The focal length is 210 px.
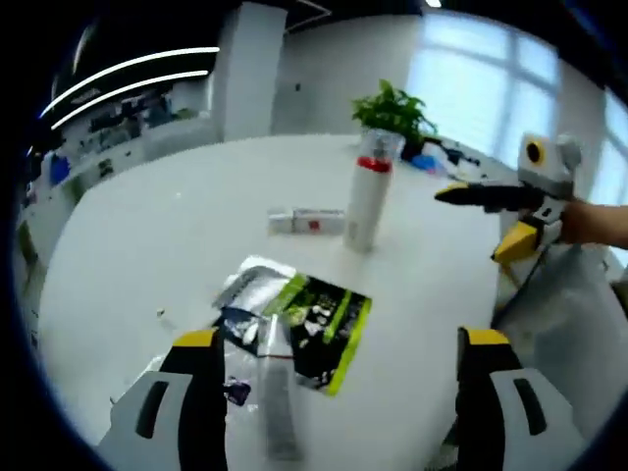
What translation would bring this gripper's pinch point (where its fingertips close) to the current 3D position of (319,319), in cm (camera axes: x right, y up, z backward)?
(-1.2, -2.7, -7.2)

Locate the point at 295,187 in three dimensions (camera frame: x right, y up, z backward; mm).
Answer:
(-86, 121, -456)

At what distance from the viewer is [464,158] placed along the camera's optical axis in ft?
3.626

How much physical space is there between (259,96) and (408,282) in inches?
114.19

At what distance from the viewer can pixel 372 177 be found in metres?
0.235

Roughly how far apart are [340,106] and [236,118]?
1.336 metres

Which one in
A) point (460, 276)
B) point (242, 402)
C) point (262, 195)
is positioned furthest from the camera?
point (262, 195)

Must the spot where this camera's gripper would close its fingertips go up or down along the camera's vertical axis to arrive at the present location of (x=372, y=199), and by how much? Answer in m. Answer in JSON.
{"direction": "up", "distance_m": 0.102}

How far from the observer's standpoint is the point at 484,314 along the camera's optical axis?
22.1cm

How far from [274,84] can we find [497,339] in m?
3.126

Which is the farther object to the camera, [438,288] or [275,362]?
[438,288]

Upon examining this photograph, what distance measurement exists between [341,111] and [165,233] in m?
2.636

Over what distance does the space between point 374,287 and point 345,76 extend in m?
2.772

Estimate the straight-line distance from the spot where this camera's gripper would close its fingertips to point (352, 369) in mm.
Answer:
76

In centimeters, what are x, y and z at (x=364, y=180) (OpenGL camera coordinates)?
(3.7, 7.4, -24.1)

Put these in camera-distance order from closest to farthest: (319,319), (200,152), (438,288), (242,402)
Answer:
(242,402) < (319,319) < (438,288) < (200,152)

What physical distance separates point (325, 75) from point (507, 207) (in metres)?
2.956

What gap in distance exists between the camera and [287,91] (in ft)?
8.414

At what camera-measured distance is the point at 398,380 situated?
15.3 cm

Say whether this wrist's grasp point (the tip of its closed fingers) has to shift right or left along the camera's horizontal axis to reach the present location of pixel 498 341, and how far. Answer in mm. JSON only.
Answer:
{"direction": "right", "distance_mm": 78}

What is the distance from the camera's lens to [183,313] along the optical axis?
0.522ft

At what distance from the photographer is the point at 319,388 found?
0.142 m

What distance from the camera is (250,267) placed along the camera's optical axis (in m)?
0.242

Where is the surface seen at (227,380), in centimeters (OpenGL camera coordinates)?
(-9.0, -11.7, -13.0)

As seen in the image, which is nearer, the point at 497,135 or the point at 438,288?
the point at 438,288

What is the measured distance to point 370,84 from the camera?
1.914 metres

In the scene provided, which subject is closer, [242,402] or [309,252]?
[242,402]
